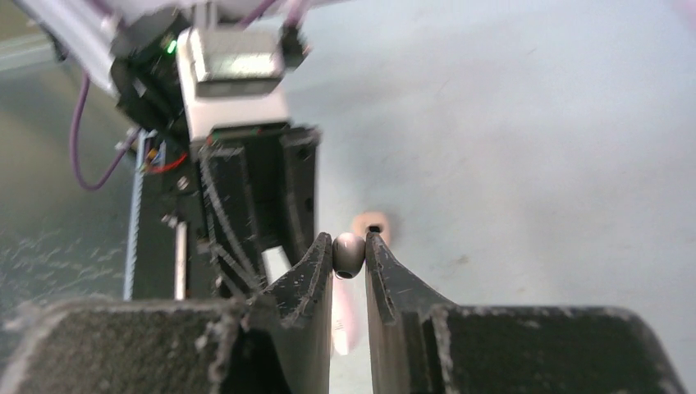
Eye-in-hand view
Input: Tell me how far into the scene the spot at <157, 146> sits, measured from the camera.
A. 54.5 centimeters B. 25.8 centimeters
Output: A. 54.5 centimeters
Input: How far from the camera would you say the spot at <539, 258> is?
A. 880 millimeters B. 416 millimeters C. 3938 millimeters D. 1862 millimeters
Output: B. 416 millimeters
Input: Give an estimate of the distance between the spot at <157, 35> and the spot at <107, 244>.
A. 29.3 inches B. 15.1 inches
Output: B. 15.1 inches
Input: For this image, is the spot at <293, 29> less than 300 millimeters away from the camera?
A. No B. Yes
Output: B. Yes
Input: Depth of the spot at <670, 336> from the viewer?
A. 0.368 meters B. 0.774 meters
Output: A. 0.368 meters
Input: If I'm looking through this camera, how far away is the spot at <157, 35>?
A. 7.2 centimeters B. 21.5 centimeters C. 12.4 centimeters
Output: B. 21.5 centimeters
